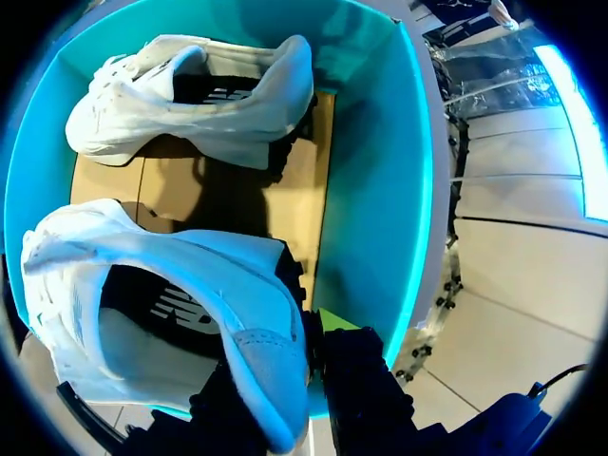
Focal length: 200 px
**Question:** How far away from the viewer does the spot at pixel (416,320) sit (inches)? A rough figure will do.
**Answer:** Maybe 11 in.

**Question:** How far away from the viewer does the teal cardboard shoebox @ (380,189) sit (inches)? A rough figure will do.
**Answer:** Maybe 5 in.

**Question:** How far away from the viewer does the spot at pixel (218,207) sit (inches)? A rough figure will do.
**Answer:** Maybe 7 in.

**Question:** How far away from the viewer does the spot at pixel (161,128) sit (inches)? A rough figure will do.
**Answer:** Maybe 4 in.

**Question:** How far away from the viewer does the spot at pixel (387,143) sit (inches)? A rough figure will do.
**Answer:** Maybe 5 in.

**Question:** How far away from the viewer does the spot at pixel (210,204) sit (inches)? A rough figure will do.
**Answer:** Maybe 7 in.

